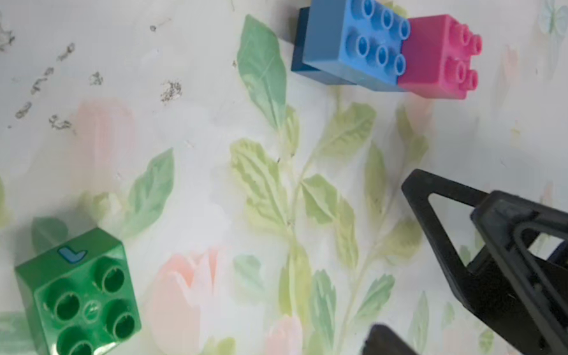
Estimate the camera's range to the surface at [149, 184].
About 16.7 cm from the camera.
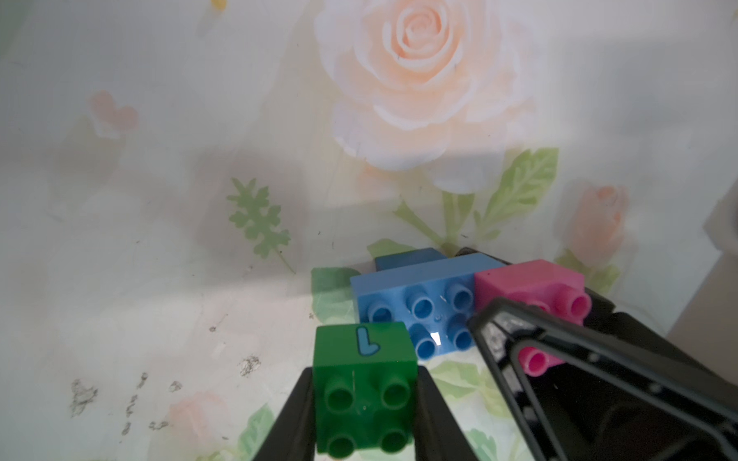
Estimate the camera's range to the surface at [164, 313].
About 12.9 cm from the camera.
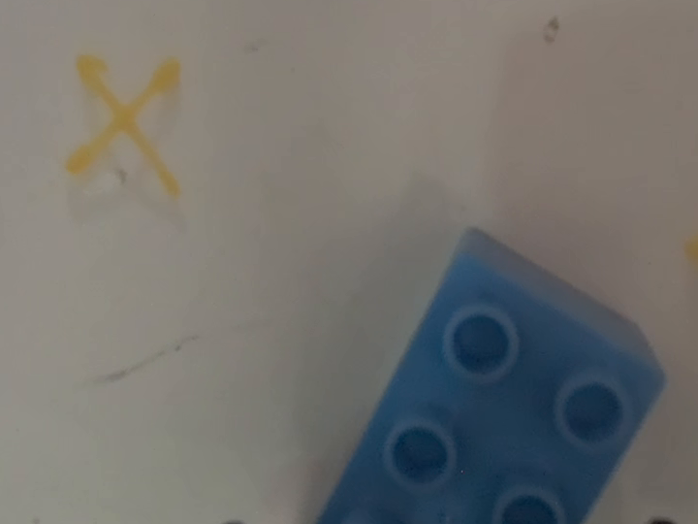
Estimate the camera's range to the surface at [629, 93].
About 9.7 cm from the camera.
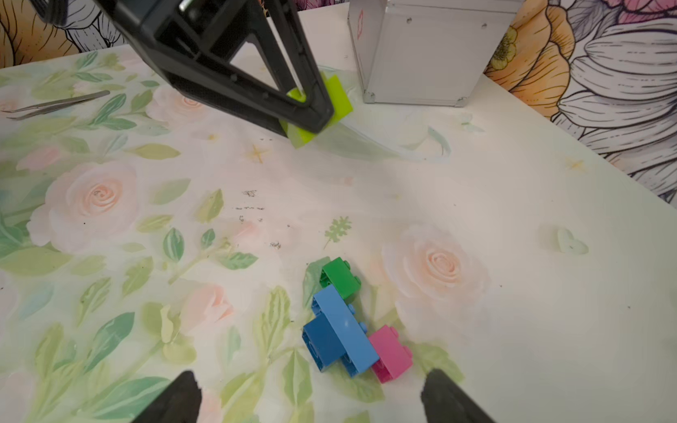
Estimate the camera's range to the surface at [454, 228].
About 31.8 cm from the camera.
